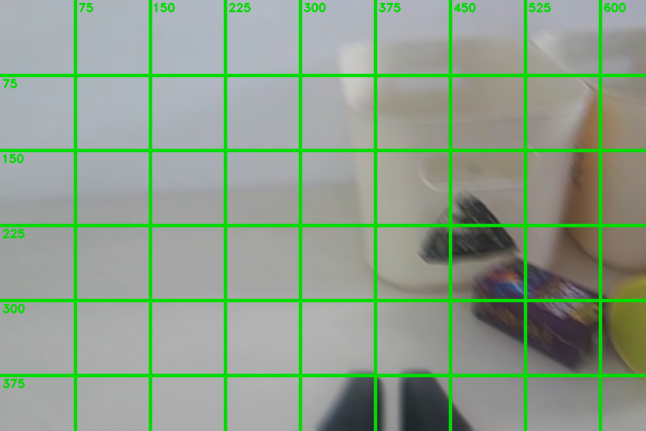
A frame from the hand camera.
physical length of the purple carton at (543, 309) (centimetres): 9.4
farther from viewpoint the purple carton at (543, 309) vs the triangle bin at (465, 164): triangle bin
